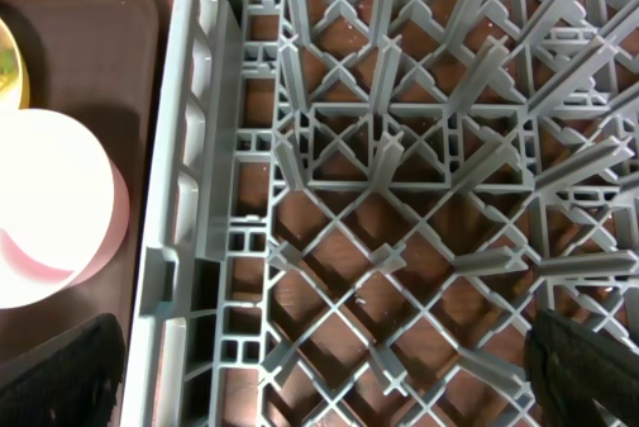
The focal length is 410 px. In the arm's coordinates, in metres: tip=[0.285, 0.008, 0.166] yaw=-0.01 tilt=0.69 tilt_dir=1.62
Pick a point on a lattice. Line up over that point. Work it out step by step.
Lattice: at (423, 161)
Going straight down, the gripper lands at: (331, 321)
Offset right in the image ~ 0.063 m
Offset up in the image ~ 0.104 m
Image right, in the arm's axes = (cos(yaw), sin(yaw)) = (cos(-0.01), sin(-0.01)) = (1.000, -0.010)
Image up, in the arm's axes = (-sin(yaw), cos(yaw)) = (0.010, 1.000)
Move = offset right * image right + offset up * image up = 0.063 * (1.000, -0.010) + 0.104 * (0.010, 1.000) = (0.064, 0.103) m
Target = tip + move = (0.285, 0.008) + (0.064, 0.103) = (0.349, 0.111) m
Distance to move = sqrt(0.064**2 + 0.103**2) = 0.121 m
Lined up before the move (within 0.02 m)? 0.121 >= 0.02, so no
